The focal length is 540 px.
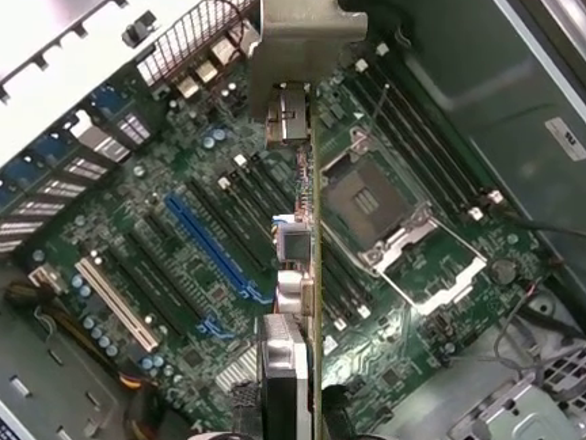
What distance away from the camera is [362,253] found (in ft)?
1.376

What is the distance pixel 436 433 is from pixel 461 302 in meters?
0.112

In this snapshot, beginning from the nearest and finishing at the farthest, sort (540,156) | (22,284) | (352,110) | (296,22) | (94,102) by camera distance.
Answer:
(296,22) < (94,102) < (22,284) < (540,156) < (352,110)

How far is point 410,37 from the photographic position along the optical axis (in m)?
0.401

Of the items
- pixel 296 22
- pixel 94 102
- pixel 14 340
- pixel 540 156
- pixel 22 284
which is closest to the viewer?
pixel 296 22

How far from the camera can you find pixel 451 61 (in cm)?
37.8

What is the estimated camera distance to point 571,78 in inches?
11.29

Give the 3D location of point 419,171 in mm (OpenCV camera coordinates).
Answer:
(98, -37, 426)

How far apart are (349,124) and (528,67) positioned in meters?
0.144

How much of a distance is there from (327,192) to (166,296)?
0.148 m

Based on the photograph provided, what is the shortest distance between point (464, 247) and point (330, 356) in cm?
13.7

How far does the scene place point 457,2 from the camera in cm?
31.9

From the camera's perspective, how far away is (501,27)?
0.298m

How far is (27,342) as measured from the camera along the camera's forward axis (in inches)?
12.74

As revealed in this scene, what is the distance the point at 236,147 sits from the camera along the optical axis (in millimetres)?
409

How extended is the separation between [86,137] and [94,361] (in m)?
0.180

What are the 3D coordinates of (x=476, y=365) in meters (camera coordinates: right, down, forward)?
(0.148, 0.118, 0.435)

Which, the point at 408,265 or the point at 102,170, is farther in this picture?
the point at 408,265

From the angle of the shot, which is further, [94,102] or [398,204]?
[398,204]

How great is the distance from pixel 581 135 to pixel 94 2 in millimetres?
356

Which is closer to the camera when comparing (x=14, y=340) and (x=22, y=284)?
(x=14, y=340)

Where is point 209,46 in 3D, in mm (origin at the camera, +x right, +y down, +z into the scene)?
(-59, -122, 380)

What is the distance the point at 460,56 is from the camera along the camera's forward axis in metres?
0.362
